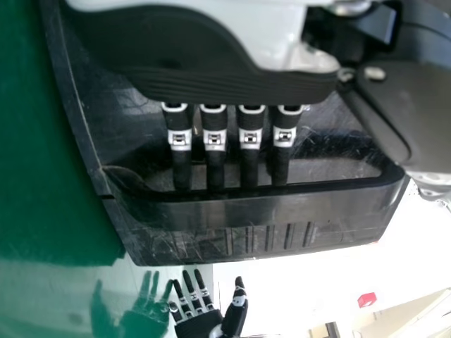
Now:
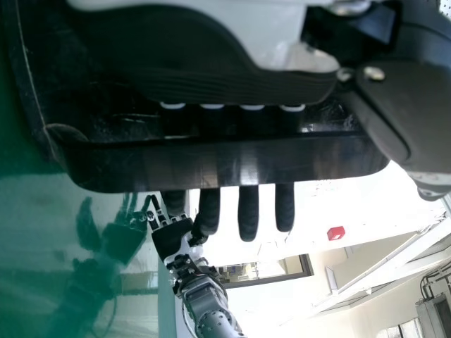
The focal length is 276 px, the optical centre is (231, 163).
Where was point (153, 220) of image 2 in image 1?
[177, 311]
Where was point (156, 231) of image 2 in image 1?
[179, 323]
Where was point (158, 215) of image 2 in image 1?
[182, 305]
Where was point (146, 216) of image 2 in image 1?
[169, 307]
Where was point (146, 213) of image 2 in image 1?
[168, 303]
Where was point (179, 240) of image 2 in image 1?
[206, 336]
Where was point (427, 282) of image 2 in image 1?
out of view
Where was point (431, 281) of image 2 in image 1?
out of view
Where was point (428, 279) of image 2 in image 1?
out of view
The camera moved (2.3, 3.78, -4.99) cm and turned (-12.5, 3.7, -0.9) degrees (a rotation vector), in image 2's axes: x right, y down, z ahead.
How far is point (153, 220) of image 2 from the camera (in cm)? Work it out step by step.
Match in image 1: (177, 311)
Lens distortion: too large to triangulate
Estimated depth ≈ 44.0 cm
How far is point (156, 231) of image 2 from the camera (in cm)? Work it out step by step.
Match in image 1: (179, 323)
Lens distortion: too large to triangulate
Estimated depth ≈ 43.1 cm
